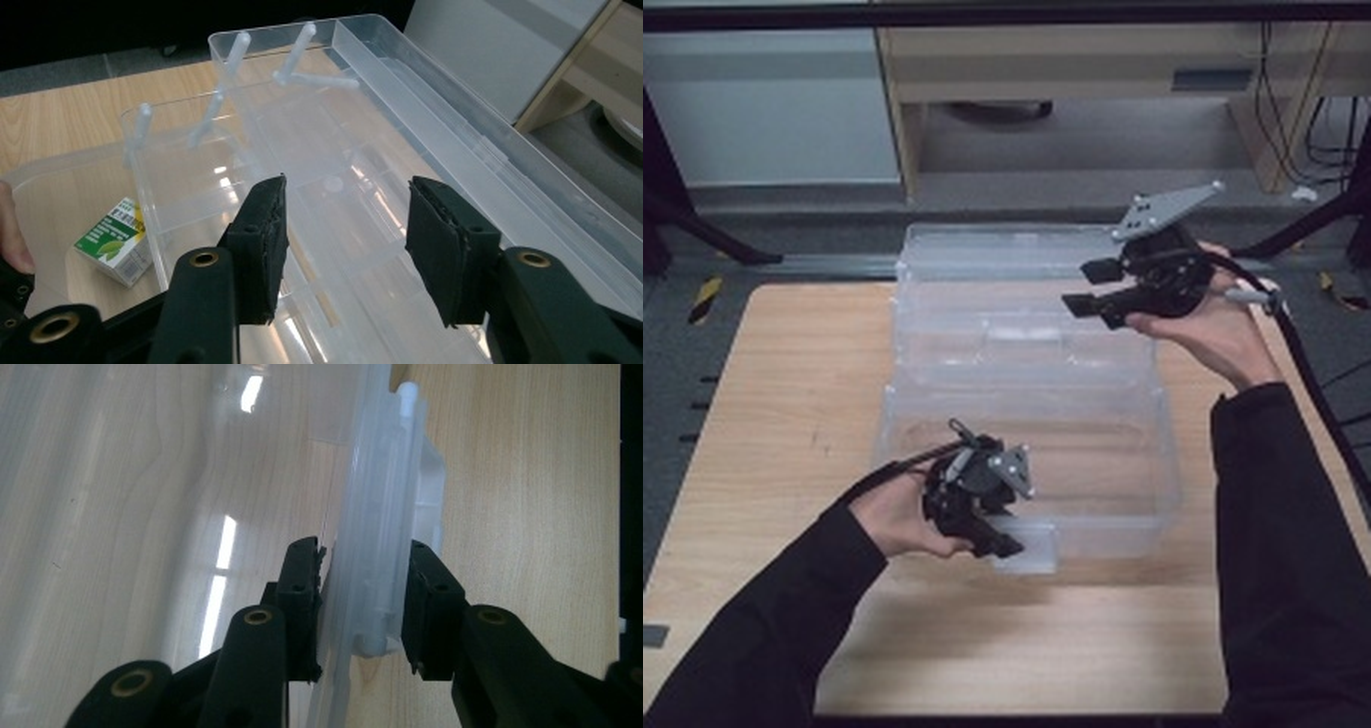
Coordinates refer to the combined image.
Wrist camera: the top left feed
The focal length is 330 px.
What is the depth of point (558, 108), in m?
1.34
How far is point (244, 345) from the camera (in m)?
0.29
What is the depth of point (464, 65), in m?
1.36
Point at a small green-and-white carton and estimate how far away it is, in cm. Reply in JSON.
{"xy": [117, 237], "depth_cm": 28.6}
